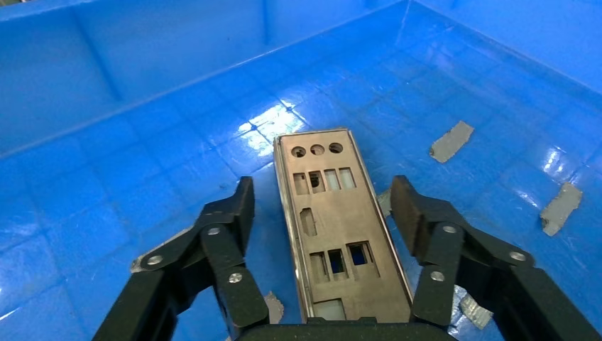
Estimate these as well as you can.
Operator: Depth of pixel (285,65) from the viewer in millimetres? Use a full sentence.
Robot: Seen from the camera, pixel (285,65) lies at a depth of 257 mm.
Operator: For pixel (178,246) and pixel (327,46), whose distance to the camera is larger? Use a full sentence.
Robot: Between pixel (178,246) and pixel (327,46), the greater distance from the camera belongs to pixel (327,46).
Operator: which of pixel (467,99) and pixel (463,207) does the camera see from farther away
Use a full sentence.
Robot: Of pixel (467,99) and pixel (463,207), the more distant from the viewpoint is pixel (467,99).
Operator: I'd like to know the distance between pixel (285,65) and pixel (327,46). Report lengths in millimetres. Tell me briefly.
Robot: Pixel (285,65) and pixel (327,46) sit about 48 mm from each other.
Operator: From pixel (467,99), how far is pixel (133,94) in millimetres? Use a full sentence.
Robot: A straight line from pixel (467,99) to pixel (133,94) would be 249 mm long.
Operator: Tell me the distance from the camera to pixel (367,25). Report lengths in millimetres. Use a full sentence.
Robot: From the look of it, pixel (367,25) is 304 mm from the camera.
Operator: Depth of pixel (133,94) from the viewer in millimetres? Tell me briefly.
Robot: The z-distance from the camera to pixel (133,94) is 213 mm.
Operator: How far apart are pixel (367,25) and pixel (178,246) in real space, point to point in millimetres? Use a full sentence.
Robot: The actual distance between pixel (367,25) and pixel (178,246) is close to 282 mm.
